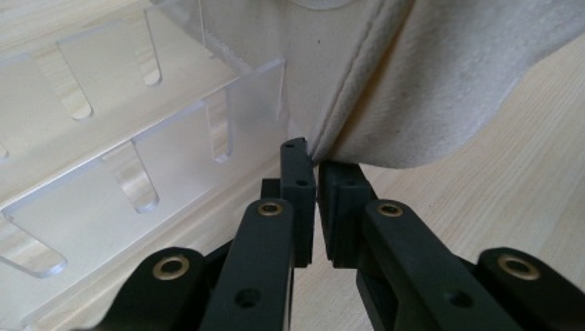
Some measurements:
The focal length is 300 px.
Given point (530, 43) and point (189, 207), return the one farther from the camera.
point (189, 207)
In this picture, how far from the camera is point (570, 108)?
about 8.6 inches
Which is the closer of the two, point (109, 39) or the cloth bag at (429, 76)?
the cloth bag at (429, 76)
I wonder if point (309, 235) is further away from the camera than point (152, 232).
no
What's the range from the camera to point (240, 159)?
about 6.2 inches
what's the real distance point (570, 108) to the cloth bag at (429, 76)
about 9.1 inches
